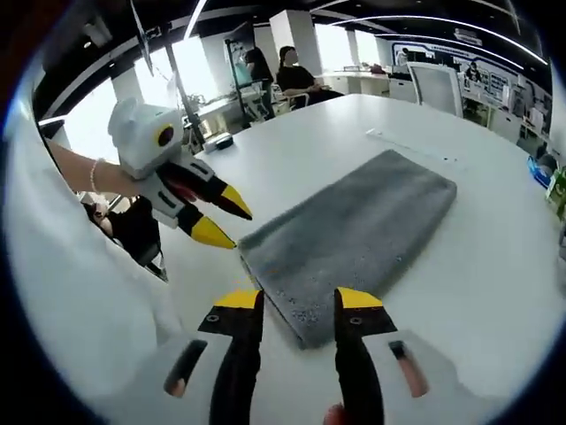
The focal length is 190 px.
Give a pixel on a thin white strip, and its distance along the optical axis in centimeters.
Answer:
(411, 146), 39.0 centimeters

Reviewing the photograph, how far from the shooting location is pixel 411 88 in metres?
1.80

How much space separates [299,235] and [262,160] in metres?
0.28

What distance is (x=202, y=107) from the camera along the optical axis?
2.67m

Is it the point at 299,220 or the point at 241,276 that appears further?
the point at 299,220

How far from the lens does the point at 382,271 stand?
7.34 inches

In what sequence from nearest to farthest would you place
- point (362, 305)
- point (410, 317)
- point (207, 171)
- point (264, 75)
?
1. point (362, 305)
2. point (410, 317)
3. point (207, 171)
4. point (264, 75)

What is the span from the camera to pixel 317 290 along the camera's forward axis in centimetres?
18.4

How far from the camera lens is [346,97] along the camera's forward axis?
0.91 metres

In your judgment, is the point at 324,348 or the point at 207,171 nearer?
the point at 324,348

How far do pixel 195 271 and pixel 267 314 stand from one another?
0.13 m

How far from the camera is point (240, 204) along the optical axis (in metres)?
0.22

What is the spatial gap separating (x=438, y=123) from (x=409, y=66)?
707 millimetres

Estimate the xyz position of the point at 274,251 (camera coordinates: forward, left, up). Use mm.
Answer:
(234, 23, -56)

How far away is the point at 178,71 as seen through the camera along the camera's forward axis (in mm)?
601

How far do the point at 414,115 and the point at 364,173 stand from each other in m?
0.56

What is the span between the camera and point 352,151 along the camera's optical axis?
409 mm

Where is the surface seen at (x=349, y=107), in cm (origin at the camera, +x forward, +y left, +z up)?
(72.1, -25.3, 44.2)
